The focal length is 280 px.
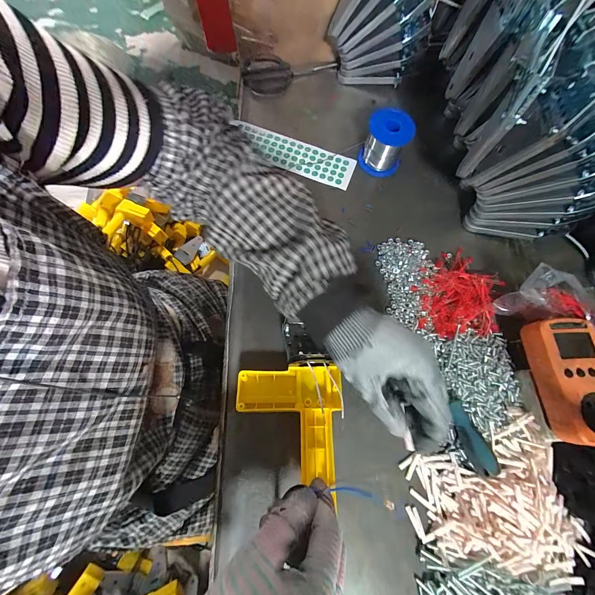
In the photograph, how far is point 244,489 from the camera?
0.296 m

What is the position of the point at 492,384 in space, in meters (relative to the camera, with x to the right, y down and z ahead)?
(0.230, 0.102, 0.331)

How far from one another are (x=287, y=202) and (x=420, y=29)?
1.239 feet

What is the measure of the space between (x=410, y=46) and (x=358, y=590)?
0.692 meters

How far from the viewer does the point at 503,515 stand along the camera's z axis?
0.960ft

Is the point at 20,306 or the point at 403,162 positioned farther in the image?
the point at 403,162

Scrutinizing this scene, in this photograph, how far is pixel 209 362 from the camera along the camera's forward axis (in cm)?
40.5

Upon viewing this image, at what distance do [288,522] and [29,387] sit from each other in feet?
0.612

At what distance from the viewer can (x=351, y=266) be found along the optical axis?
240 mm

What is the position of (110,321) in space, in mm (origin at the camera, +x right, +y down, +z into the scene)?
(-130, 16, 195)

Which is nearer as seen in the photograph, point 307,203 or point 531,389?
point 307,203

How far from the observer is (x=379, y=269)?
1.267ft

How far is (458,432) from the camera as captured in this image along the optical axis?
1.047 ft

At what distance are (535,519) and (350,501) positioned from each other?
18.9cm

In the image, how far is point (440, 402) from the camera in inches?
8.25

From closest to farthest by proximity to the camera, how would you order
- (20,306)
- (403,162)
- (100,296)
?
(20,306) < (100,296) < (403,162)

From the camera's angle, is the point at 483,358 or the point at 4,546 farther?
the point at 483,358

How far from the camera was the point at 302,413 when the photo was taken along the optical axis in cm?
30.4

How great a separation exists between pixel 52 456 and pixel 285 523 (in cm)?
15.6

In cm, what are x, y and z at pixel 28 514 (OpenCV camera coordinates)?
(-15.3, 12.3, 15.9)

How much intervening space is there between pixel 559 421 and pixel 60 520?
435 mm

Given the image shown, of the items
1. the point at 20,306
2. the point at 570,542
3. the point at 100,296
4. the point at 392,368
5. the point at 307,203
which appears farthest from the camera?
the point at 570,542

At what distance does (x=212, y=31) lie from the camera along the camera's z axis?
1.716 ft
